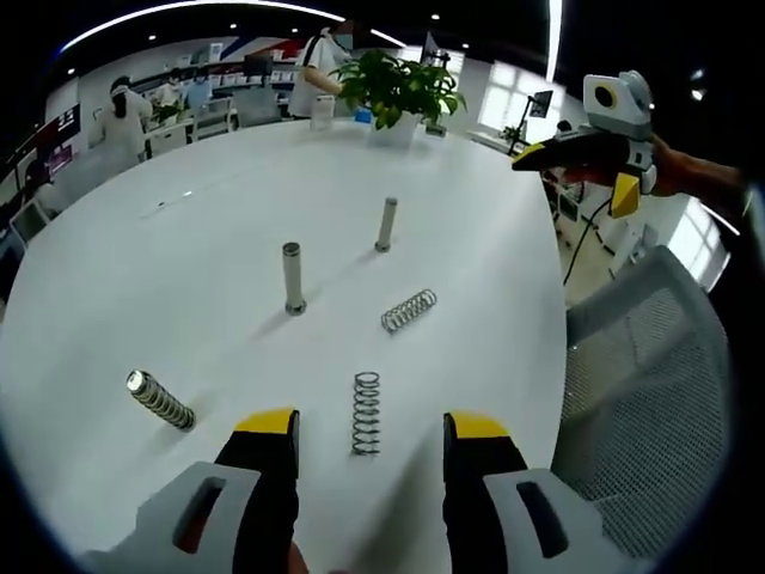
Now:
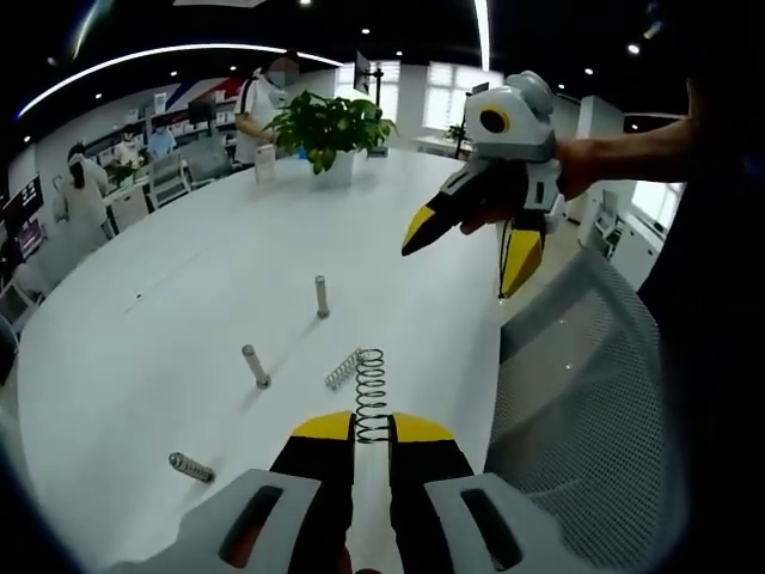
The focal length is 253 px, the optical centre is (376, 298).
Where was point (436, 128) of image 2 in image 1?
[491, 126]
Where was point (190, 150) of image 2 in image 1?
[241, 99]
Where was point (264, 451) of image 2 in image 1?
[278, 399]
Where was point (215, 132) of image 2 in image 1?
[269, 87]
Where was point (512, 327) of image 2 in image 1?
[575, 314]
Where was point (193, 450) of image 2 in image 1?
[177, 378]
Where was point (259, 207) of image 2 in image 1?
[312, 148]
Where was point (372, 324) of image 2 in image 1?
[437, 271]
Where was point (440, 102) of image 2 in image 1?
[499, 102]
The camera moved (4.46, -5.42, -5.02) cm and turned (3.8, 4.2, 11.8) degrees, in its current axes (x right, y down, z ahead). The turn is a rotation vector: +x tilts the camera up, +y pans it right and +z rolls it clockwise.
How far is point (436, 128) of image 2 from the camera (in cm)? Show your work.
Same point in image 1: (491, 126)
Lens distortion: too large to triangulate
Depth: about 427.5 cm
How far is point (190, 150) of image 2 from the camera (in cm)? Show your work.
Same point in image 1: (241, 99)
Lens distortion: too large to triangulate
Depth: about 145.6 cm
